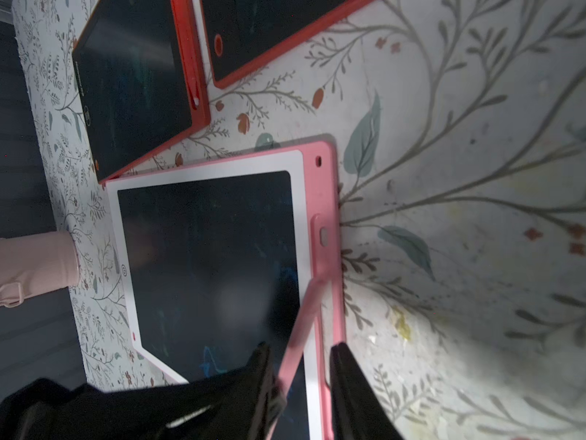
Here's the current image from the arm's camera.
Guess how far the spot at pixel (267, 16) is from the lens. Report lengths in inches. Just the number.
5
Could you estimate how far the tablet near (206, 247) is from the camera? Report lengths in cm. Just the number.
18
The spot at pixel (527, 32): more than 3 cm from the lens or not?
yes
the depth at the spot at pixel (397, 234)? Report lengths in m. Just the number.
0.10
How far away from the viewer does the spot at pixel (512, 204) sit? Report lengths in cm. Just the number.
8
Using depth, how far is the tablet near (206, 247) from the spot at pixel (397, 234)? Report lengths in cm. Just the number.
13
